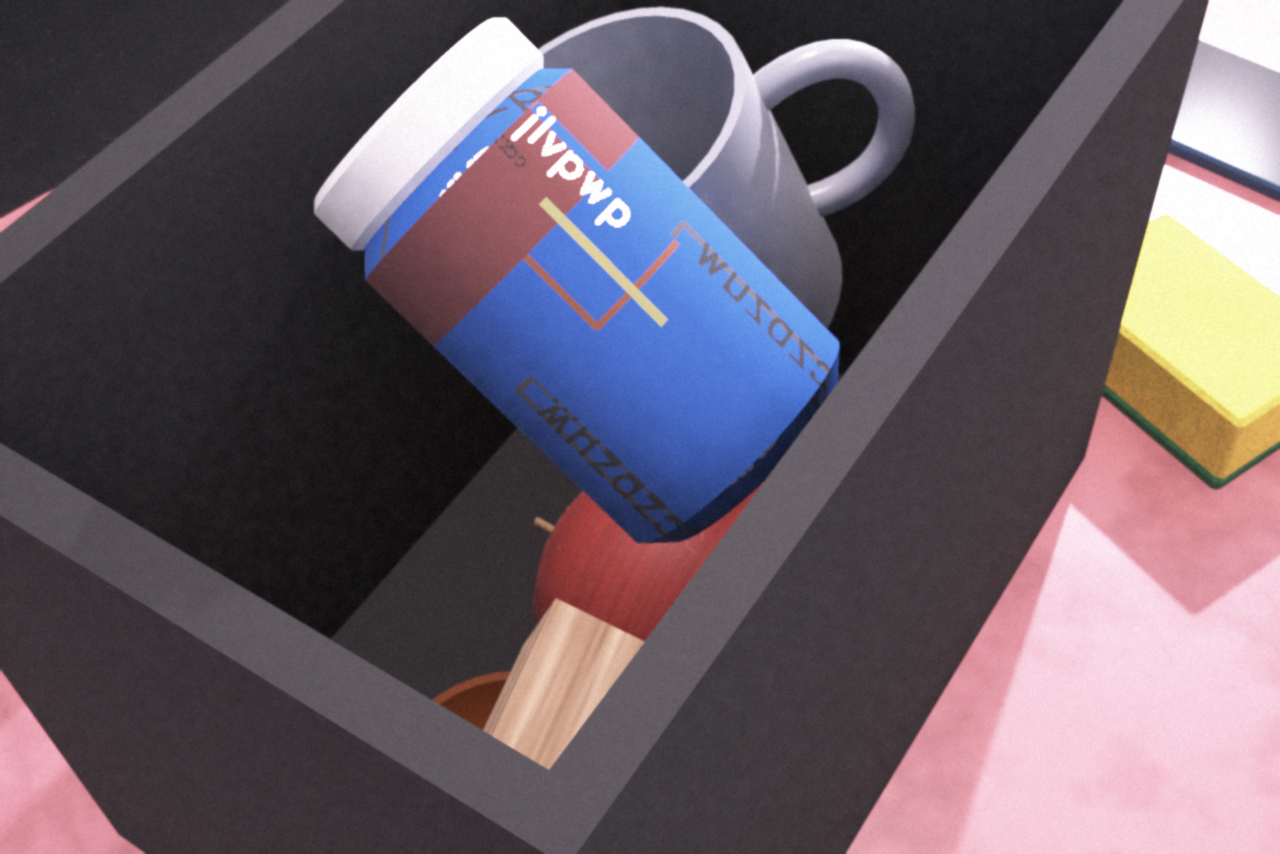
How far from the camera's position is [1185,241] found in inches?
23.43

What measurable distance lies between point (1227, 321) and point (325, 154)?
1.080 feet

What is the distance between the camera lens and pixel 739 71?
40.7 cm

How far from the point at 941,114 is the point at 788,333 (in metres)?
0.175

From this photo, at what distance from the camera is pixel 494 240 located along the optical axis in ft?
1.075

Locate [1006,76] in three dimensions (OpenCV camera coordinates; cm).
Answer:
(10.8, -10.4, 46.6)

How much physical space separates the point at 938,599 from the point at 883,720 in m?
0.038

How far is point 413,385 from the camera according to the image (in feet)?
1.719

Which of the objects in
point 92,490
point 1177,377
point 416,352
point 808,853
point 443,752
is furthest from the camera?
point 1177,377

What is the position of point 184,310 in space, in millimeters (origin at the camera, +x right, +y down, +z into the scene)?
(-119, -30, 411)

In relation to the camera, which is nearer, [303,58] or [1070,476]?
[303,58]

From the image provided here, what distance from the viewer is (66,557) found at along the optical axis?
0.306 meters

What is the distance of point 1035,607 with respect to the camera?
54.3 centimetres

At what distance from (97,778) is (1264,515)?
1.312 ft

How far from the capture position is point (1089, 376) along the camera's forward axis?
514 mm

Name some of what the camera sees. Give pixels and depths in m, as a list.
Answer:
- sponge (1199,356): 0.559 m

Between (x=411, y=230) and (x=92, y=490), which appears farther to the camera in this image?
(x=92, y=490)

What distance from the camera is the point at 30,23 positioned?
6.969 feet
